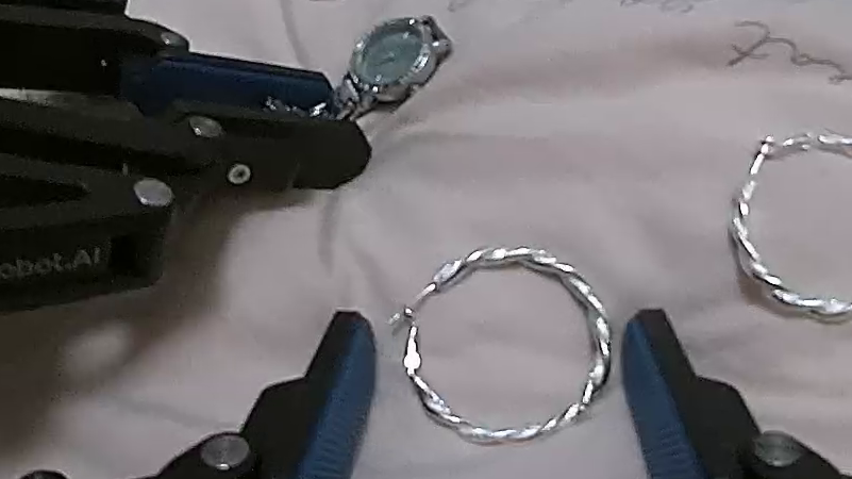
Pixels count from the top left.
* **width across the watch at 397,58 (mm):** 33
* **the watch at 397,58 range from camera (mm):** 159
